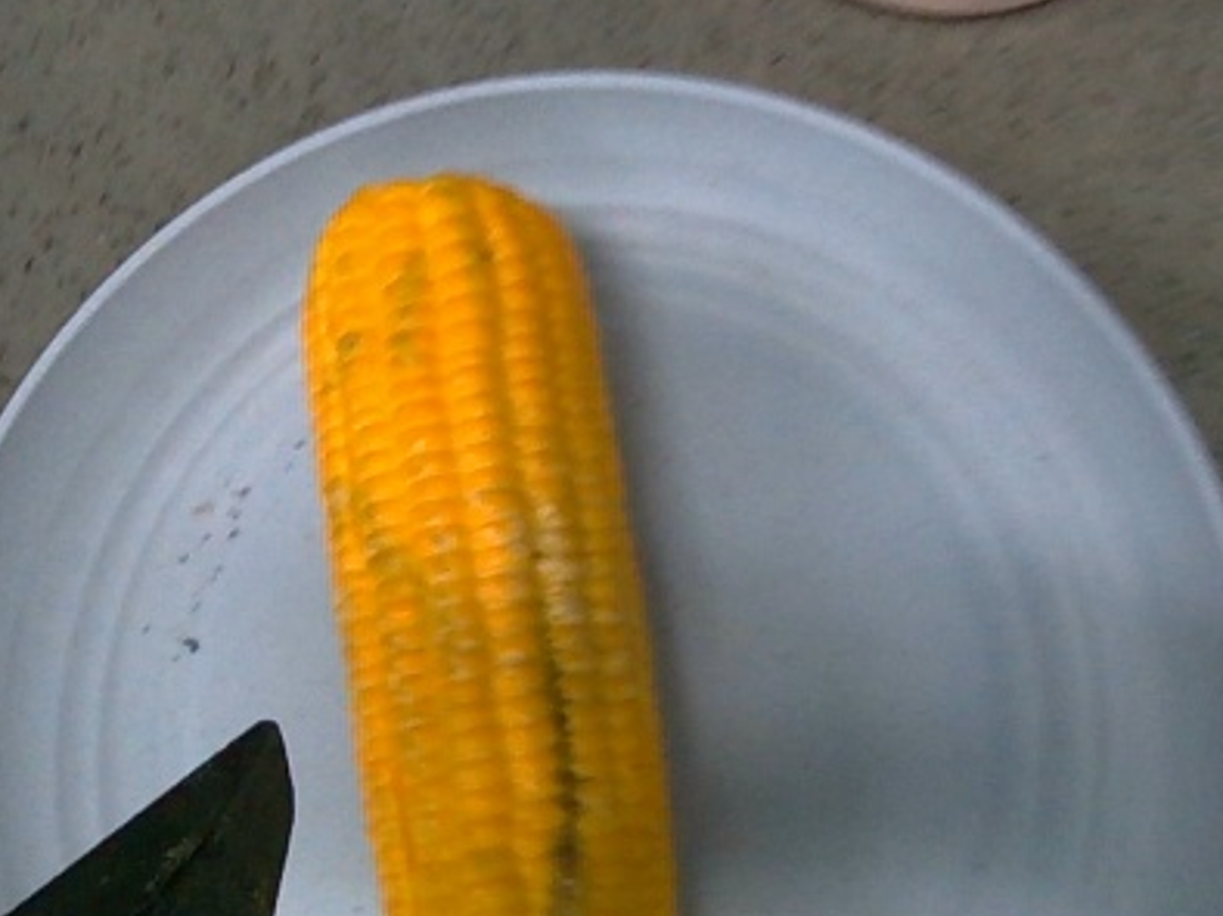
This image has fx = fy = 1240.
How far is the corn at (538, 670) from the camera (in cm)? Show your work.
Physical size ≈ 4.3 cm
Edge pixels: (355, 696), (647, 656)
Apparent size = √((647 - 355)² + (696 - 656)²) = 295 px
Distance = focal length · physical size / apparent size = 1240 · 4.3 / 295 = 18.1 cm
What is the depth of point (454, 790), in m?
0.171
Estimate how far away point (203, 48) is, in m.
0.265
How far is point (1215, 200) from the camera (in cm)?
24.1
